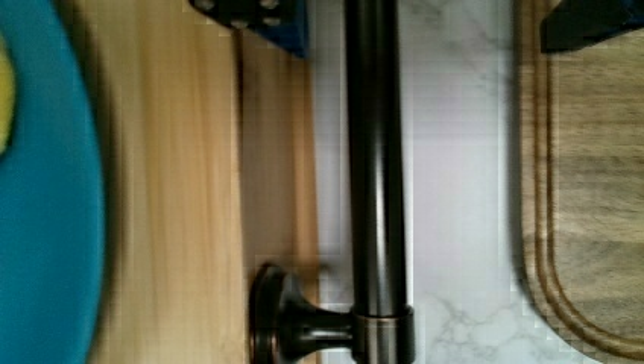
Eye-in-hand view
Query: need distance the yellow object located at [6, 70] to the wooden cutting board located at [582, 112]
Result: 24.0 cm
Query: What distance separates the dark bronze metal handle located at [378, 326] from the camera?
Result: 17.5 cm
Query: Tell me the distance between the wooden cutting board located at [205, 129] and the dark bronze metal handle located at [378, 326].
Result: 9.6 cm
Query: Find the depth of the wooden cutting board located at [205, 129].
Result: 14.5 cm
